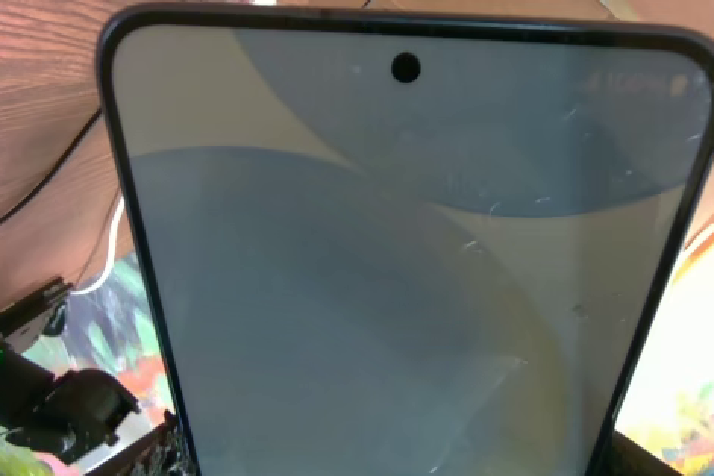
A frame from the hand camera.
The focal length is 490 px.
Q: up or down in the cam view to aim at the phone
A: up
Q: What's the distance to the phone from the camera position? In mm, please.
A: 76 millimeters
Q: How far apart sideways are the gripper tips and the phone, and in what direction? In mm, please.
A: 3 millimeters to the right
